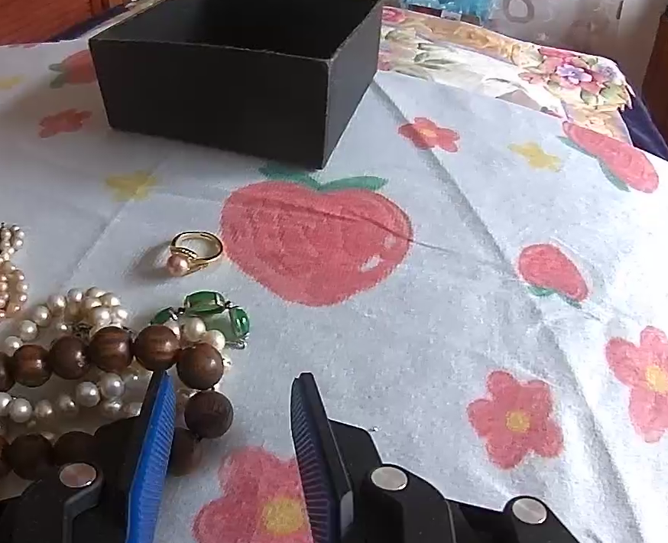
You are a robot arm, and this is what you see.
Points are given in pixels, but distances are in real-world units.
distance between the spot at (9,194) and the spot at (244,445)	17.4 cm.
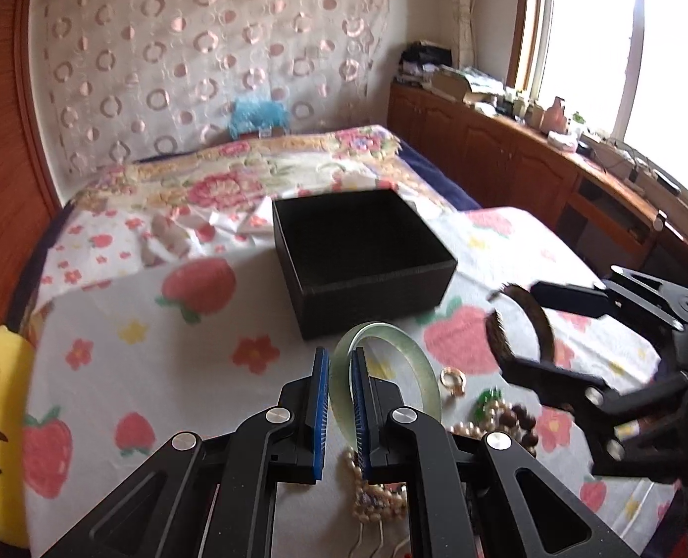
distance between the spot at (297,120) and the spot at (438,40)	125.2 cm.
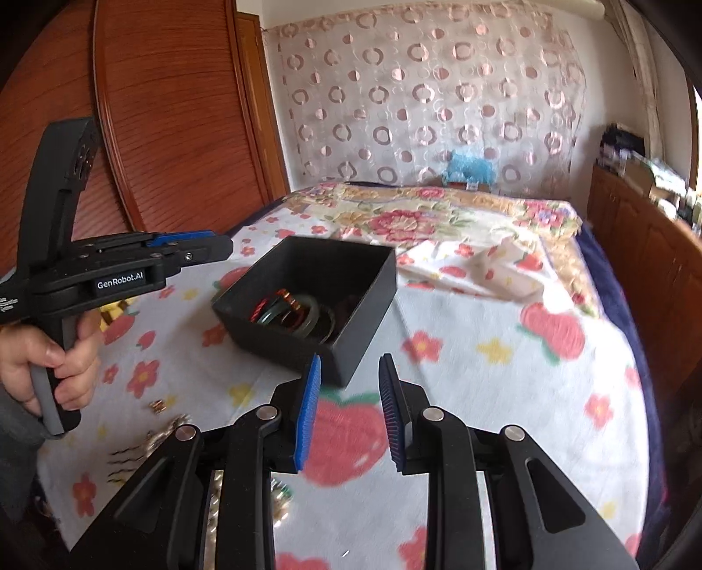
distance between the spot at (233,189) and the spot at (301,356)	115.1 cm.
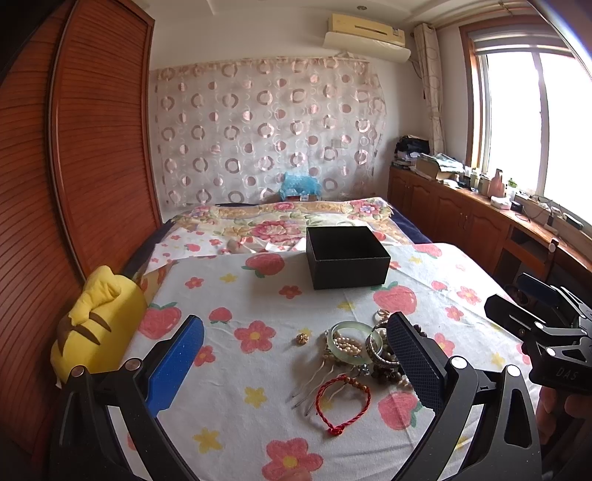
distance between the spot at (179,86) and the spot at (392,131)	217.6 cm.
